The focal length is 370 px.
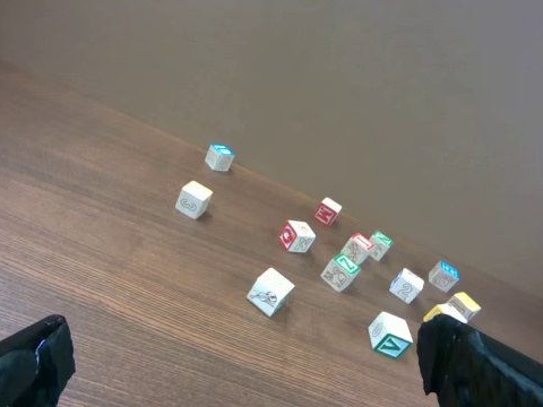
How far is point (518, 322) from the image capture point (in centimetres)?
59.9

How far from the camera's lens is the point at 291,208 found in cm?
57.1

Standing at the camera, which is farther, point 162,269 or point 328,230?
point 328,230

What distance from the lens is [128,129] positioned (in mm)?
550

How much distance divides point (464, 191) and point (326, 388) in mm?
450

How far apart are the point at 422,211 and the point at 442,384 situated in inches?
23.38

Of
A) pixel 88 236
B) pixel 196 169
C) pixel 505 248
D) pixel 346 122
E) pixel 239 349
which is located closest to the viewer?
pixel 239 349

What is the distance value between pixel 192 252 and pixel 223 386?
14.7 centimetres

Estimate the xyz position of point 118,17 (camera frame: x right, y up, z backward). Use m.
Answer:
(-0.227, 0.275, -0.529)

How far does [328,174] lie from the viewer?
0.624 m

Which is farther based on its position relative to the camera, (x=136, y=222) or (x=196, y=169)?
(x=196, y=169)

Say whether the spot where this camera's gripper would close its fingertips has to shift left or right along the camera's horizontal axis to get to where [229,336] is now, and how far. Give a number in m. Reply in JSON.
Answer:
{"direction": "left", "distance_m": 0.031}

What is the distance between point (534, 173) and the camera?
604mm

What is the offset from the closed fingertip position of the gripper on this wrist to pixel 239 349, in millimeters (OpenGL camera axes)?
(-21, -88, -209)

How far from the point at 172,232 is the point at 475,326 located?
0.437 metres

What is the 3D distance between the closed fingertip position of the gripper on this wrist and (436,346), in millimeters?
48

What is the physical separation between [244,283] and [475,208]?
0.460 meters

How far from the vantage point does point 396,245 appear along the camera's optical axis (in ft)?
2.080

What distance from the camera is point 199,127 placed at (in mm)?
600

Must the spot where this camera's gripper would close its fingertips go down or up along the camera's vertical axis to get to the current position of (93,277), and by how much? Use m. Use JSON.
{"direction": "down", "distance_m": 0.028}

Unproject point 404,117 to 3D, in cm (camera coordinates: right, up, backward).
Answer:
(20.3, 13.3, -57.4)

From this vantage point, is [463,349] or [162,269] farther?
[162,269]

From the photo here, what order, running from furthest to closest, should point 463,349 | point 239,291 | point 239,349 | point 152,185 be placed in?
point 152,185 → point 239,291 → point 239,349 → point 463,349

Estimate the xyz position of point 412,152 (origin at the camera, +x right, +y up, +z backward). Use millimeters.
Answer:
(224, 82, -597)

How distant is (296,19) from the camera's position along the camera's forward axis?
0.520 metres

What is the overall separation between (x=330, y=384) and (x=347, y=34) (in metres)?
0.451

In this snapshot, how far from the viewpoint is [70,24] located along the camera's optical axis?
1.758 ft
